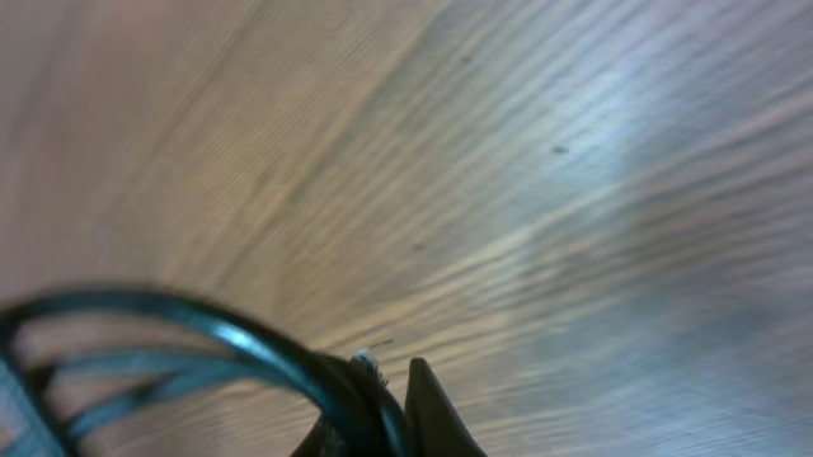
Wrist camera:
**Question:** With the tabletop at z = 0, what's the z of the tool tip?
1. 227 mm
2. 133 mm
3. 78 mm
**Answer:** 2. 133 mm

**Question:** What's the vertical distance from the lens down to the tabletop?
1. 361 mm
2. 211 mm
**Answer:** 2. 211 mm

